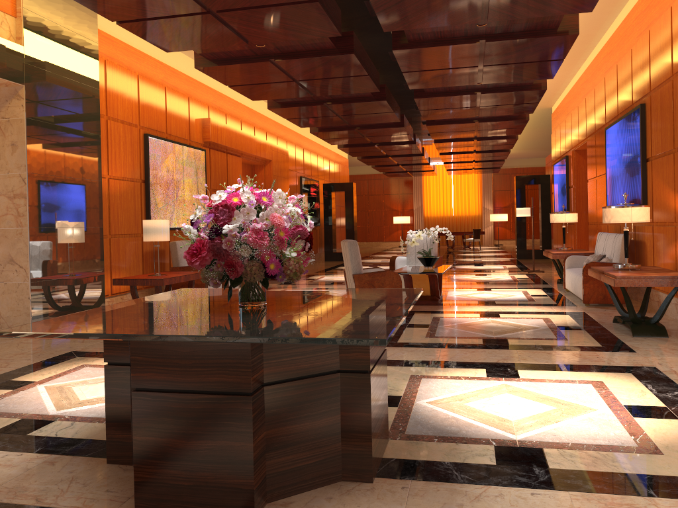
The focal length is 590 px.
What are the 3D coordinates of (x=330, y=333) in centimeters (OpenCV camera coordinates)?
(-3, 38, 214)

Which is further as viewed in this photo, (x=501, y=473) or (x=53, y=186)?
(x=53, y=186)

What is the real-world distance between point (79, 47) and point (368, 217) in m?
23.5

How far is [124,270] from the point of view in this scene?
8.21 metres

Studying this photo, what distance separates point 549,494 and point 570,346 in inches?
122

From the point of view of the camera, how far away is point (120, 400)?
2846 millimetres

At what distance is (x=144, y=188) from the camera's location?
8736mm

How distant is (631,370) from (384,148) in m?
12.6

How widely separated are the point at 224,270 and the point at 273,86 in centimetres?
658

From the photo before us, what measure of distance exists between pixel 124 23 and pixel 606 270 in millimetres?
5640

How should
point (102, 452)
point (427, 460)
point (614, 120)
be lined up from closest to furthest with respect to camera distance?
point (427, 460) < point (102, 452) < point (614, 120)

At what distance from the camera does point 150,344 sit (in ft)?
7.76

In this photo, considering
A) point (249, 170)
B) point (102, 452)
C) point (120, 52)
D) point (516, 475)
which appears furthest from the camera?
point (249, 170)

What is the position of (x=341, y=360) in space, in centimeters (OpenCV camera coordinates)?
(1, 58, 260)

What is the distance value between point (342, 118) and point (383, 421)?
31.1 feet

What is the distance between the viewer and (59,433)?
3315 mm

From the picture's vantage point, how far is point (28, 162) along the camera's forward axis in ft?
20.9

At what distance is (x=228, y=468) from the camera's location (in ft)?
7.54

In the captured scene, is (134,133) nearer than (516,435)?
No

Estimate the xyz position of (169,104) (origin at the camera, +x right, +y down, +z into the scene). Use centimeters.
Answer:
(-276, -206, 953)

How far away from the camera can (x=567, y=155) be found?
1327 cm

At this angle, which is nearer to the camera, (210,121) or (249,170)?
(210,121)

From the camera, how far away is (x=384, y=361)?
2.99m
